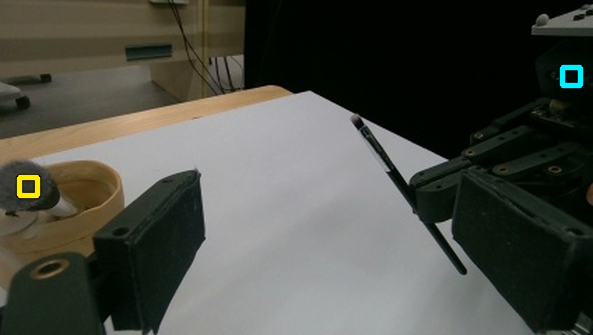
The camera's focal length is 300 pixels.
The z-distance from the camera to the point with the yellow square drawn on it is 14 cm.
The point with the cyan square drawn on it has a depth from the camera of 17 cm.
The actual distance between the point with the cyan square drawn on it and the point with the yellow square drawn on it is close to 29 cm.
